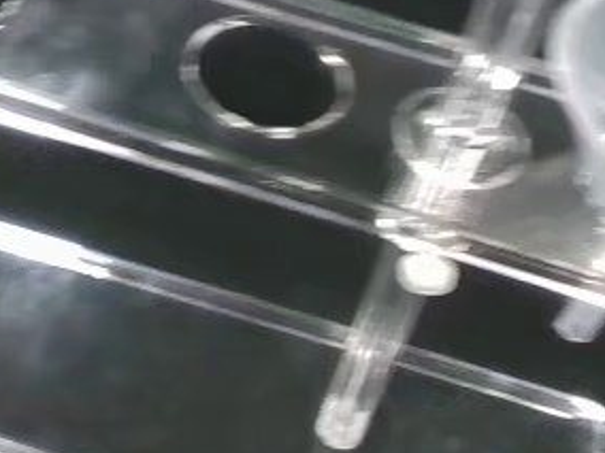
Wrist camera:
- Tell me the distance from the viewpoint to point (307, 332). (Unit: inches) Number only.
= 20.8
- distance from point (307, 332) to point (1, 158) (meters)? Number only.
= 0.152
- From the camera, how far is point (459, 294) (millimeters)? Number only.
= 557
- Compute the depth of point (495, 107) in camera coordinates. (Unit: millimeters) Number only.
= 355
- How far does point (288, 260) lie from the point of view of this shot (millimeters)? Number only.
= 550
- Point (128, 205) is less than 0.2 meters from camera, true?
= No.
